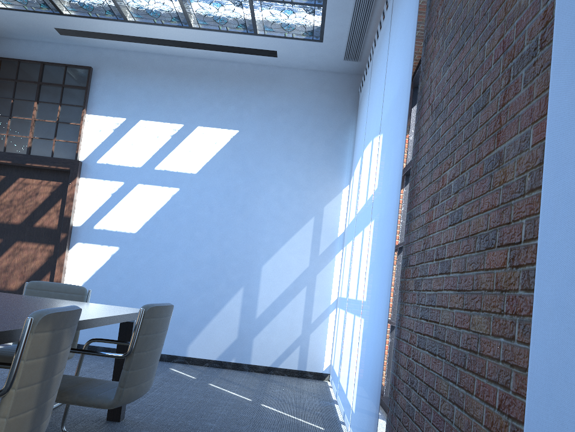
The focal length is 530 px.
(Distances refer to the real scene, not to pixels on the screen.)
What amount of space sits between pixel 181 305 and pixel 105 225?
1.45 m

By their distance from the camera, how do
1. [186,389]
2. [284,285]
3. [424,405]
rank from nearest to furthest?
[424,405] → [186,389] → [284,285]

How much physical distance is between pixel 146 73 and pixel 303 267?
332cm

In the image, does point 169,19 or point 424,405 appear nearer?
point 424,405

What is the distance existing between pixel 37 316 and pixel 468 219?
155cm

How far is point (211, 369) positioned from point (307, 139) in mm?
3183

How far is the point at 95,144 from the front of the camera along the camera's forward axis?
7105mm

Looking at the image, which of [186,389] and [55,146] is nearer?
[186,389]

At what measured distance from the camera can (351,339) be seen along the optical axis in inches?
181

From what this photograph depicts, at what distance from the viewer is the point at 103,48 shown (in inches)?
287

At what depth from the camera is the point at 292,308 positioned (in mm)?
6752

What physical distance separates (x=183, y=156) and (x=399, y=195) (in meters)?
4.54

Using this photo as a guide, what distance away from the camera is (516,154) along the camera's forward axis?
157cm

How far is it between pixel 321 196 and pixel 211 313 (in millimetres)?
2060

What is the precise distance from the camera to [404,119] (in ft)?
10.5

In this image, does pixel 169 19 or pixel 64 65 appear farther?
pixel 64 65

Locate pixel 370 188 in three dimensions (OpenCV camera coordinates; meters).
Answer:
(0.70, -0.23, 4.53)

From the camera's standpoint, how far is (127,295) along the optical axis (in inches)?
268

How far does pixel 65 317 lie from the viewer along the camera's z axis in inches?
78.3

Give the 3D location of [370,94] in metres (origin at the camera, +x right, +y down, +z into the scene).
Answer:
(0.85, -1.24, 5.53)

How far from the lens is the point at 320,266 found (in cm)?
682

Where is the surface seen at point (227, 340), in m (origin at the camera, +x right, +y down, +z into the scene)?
(-0.77, 1.58, 6.71)

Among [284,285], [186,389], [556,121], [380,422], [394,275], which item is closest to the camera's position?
[556,121]
